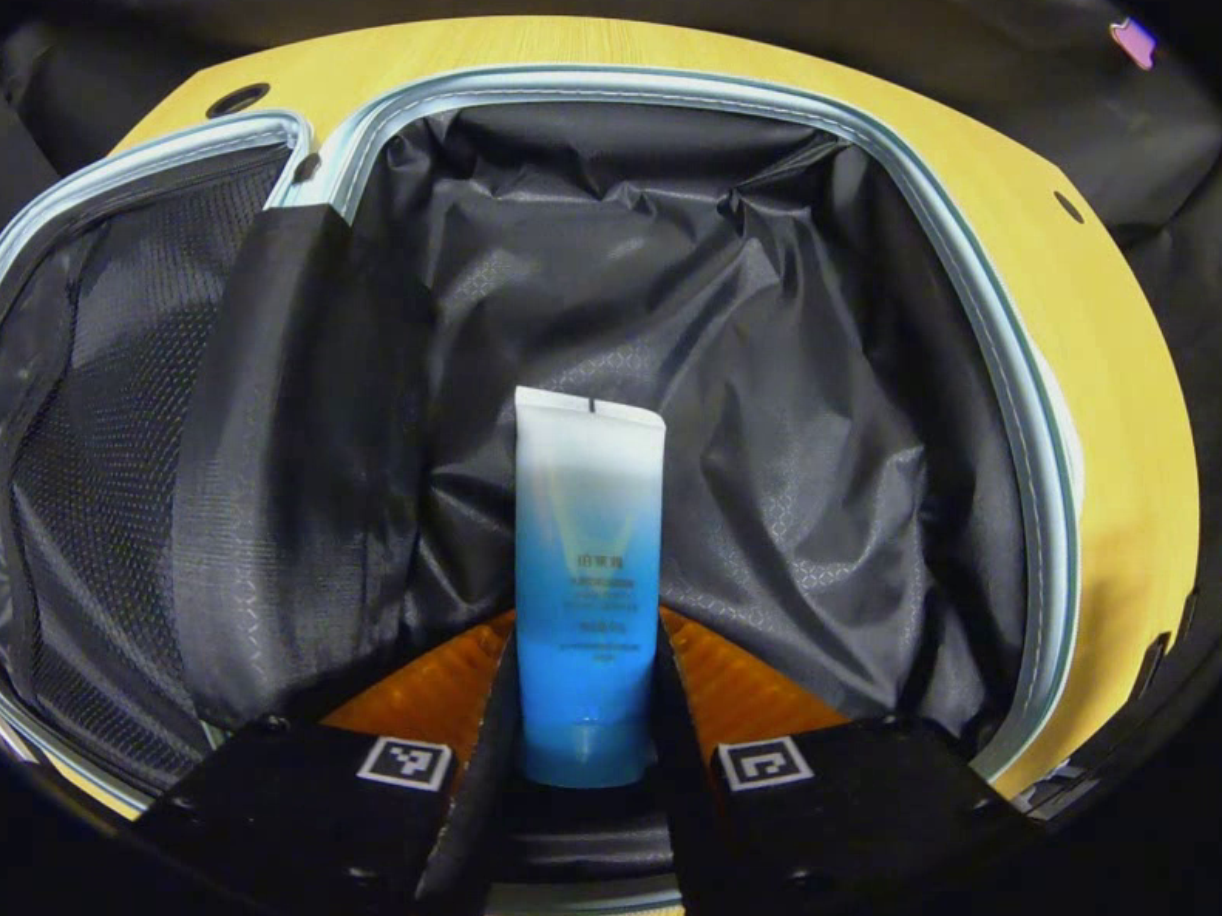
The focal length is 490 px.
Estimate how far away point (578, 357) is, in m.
0.176
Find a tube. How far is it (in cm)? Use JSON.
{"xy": [563, 674], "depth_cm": 11.1}
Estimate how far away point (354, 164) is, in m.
0.121
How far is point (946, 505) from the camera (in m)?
0.148
